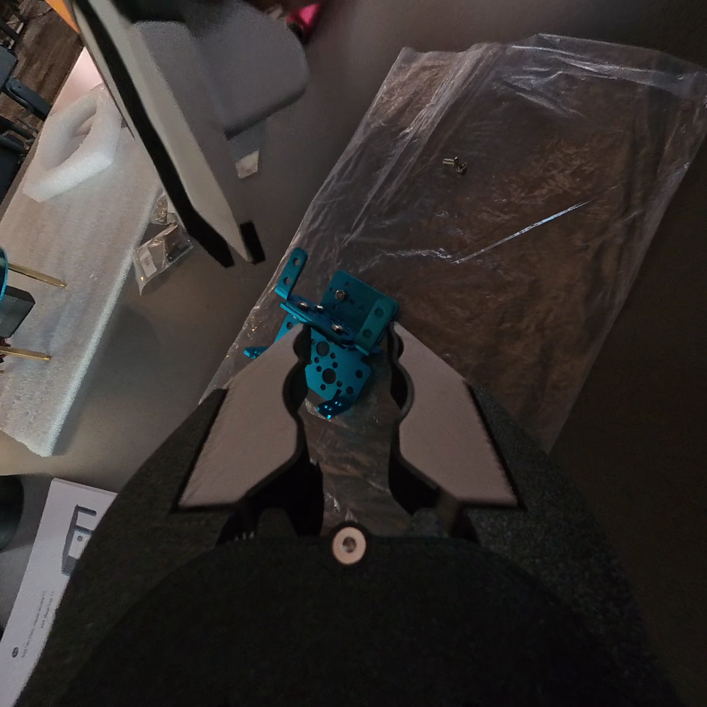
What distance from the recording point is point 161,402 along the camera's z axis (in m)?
0.202

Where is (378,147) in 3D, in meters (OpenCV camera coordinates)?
(0.016, -0.131, 0.189)

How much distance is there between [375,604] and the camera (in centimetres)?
4.5

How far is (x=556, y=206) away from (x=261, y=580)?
0.181 metres

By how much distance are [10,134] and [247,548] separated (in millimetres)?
2285

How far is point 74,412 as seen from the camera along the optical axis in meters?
0.231

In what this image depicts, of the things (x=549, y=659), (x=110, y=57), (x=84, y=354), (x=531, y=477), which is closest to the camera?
(x=549, y=659)

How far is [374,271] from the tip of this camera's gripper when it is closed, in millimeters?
38

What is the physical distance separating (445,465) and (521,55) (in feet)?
0.759

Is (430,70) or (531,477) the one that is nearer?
(531,477)

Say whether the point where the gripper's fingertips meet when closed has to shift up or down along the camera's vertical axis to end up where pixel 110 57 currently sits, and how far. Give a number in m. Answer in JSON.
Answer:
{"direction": "up", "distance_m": 0.095}

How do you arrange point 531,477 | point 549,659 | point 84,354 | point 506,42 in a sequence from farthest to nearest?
point 84,354, point 506,42, point 531,477, point 549,659

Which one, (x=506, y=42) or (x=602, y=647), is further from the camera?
(x=506, y=42)

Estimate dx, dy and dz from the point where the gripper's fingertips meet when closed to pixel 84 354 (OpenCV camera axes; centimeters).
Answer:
(-21.6, 1.5, 8.5)

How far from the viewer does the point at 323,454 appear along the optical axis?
153mm

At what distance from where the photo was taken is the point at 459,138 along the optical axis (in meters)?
0.170

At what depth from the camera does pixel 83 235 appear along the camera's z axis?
0.932 feet

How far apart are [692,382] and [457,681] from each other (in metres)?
0.137

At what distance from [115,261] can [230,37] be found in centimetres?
23.1

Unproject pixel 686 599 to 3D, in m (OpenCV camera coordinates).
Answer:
(0.109, 0.080, 0.097)

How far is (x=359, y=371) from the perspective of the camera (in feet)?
0.487

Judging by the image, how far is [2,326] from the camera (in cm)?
25.2

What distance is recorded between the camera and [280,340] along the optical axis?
0.117 metres

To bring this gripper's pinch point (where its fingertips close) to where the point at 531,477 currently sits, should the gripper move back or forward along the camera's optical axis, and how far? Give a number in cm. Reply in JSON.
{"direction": "back", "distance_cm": 8.6}

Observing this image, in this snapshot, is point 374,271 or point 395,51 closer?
point 374,271

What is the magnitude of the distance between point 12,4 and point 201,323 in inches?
241.06

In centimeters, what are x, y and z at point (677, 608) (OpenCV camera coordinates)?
(10.6, 8.4, 9.7)
